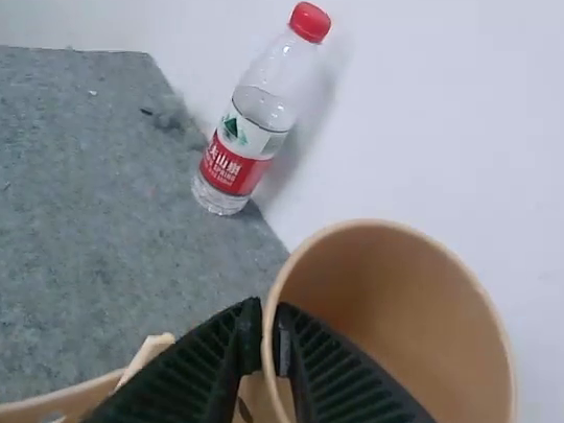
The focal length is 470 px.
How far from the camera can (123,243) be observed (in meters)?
0.383

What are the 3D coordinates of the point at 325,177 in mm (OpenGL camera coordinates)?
(40, 31, -431)

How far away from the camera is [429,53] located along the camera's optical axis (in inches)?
14.06

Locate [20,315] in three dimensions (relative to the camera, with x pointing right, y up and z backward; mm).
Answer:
(-171, -68, -314)

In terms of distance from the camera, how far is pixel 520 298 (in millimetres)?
351

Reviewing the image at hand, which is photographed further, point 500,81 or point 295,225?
point 295,225

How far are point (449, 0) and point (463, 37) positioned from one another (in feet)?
0.092

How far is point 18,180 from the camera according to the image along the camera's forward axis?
376mm

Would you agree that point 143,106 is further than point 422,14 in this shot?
Yes

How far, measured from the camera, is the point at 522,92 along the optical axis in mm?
322

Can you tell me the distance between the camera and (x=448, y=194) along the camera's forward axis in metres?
0.368

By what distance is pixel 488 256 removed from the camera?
35.8 cm

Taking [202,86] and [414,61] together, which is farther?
[202,86]

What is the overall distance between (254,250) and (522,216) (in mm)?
225

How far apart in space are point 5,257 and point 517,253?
36.4 cm

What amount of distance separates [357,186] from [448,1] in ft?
0.513

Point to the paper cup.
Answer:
(397, 312)

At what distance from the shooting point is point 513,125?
330mm
